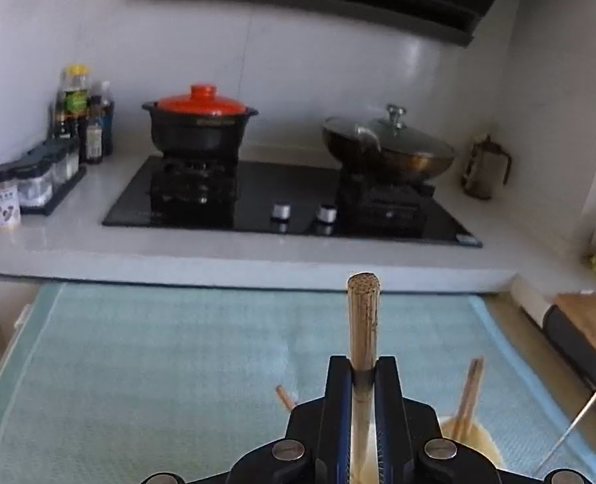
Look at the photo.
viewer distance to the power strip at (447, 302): Can't see any power strip.
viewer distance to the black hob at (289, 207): 75.6 cm.
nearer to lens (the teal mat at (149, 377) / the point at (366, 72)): The teal mat at (149, 377).
